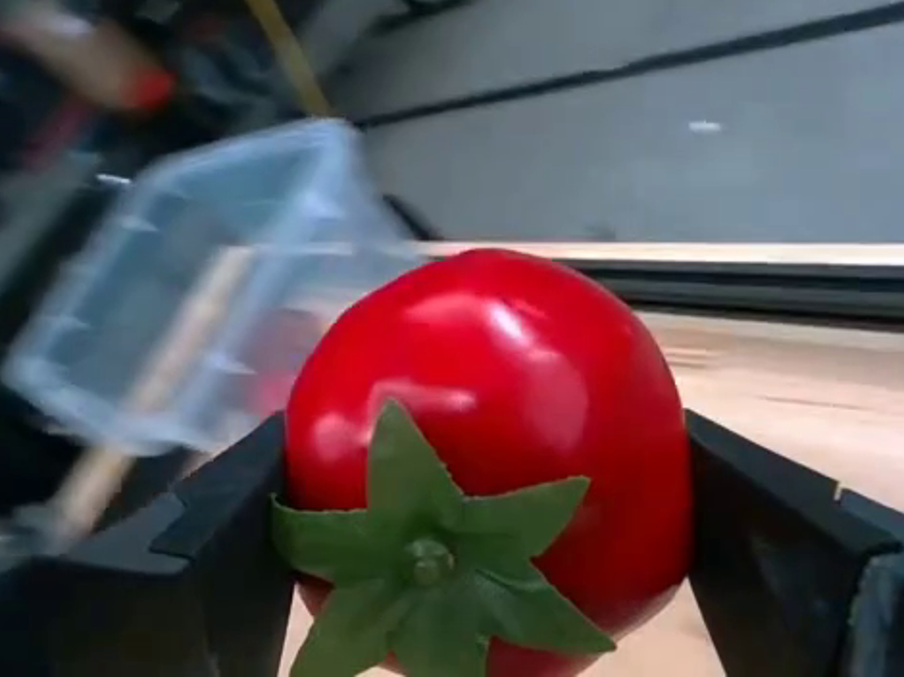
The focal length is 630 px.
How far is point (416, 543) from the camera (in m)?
0.079
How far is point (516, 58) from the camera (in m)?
2.336
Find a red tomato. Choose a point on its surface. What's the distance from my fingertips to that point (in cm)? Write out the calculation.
Where the fingertips would meet: at (502, 438), depth ≈ 10.9 cm
Red tomato: at (516, 358), depth ≈ 8.1 cm
Forward = object depth - fingertip depth = 8.1 - 10.9 = -2.8 cm
Right of the fingertips ≈ -0.1 cm
Down from the fingertips ≈ -1.5 cm
Distance = √(forward² + right² + down²) = √((-2.8)² + (-0.1)² + (-1.5)²) = 3.2 cm
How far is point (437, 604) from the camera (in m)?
0.080
